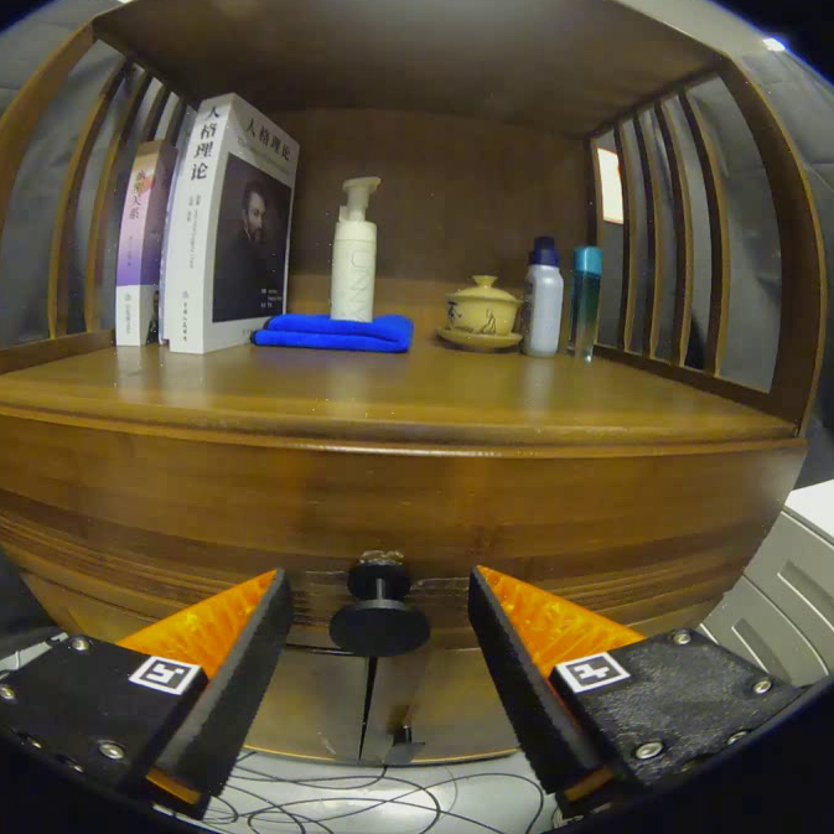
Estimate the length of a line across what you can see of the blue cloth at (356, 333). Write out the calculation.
Physical size ≈ 13.7 cm
Opposite edges: (254, 333), (412, 333)
Apparent size = 412 - 254 = 158 px
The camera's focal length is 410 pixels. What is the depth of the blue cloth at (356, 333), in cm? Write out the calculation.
Depth = focal length * physical size / apparent size = 410 * 13.7 / 158 = 35.6 cm
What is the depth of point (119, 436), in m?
0.14
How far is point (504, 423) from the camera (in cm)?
15.4
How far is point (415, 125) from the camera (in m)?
0.41
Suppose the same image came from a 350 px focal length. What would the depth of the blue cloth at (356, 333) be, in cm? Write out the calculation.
Depth = focal length * physical size / apparent size = 350 * 13.7 / 158 = 30.3 cm
